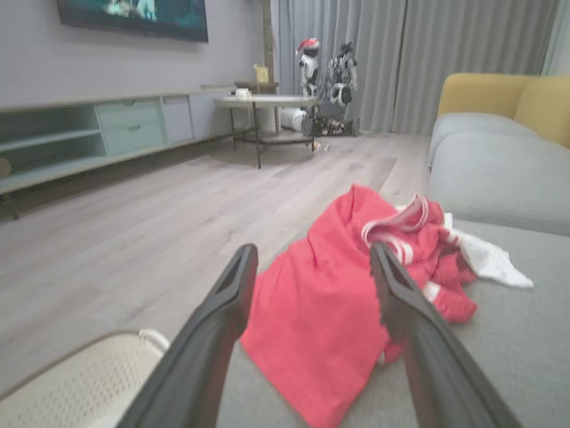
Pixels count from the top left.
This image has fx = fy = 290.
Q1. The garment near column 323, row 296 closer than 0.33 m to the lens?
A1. Yes

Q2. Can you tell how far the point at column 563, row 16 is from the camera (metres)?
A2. 2.31 m

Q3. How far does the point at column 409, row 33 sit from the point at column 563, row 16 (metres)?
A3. 1.41 m

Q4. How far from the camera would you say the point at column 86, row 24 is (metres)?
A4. 1.80 m

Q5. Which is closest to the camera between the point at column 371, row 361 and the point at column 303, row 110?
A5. The point at column 371, row 361

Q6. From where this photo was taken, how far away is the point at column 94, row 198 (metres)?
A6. 1.68 m

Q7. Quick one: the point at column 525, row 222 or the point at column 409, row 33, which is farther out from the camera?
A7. The point at column 409, row 33

